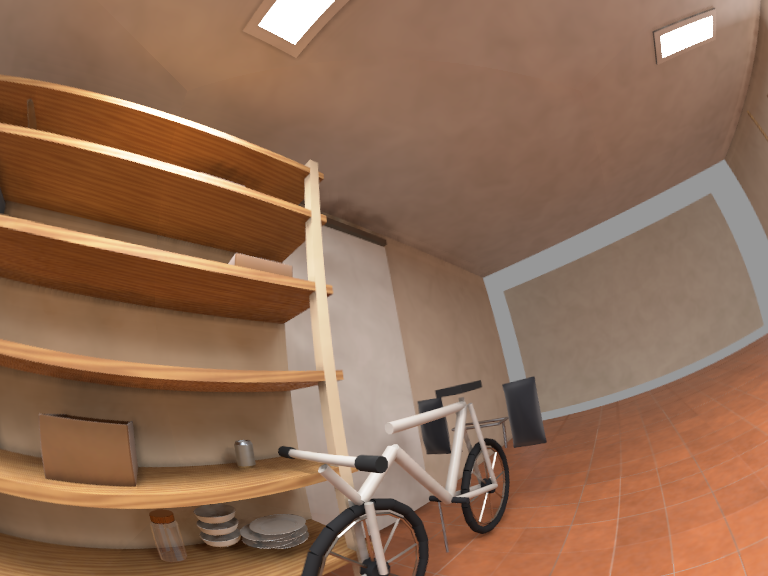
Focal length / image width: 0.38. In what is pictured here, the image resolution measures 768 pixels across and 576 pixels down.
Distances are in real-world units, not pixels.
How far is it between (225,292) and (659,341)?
6.469 metres

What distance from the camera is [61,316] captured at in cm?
74.4

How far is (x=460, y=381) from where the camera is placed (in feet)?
10.873

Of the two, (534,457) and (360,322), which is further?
(534,457)

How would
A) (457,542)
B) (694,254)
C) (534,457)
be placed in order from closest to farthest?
(457,542) → (534,457) → (694,254)

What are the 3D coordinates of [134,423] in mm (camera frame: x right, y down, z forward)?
(-1133, 615, 876)

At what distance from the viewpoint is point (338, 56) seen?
128.8 centimetres

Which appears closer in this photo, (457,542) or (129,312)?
(129,312)

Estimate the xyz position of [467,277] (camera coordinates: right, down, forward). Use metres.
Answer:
(1.350, -0.170, 4.582)

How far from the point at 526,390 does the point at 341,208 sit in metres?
2.184

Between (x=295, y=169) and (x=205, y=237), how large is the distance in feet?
2.122

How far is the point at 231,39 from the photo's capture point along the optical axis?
1.007 m

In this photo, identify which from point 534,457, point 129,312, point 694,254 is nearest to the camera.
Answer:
point 129,312

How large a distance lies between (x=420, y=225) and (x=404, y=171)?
927 mm

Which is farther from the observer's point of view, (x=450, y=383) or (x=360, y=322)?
(x=450, y=383)

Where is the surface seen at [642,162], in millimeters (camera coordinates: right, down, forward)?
(3134, -1522, 2308)

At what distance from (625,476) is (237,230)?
3089 mm

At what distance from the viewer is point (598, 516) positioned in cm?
101.2

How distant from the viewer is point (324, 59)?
1.290m

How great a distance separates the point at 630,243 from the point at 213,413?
6.757m

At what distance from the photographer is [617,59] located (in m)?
1.188

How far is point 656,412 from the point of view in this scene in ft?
6.977

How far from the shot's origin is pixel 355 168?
7.273 feet
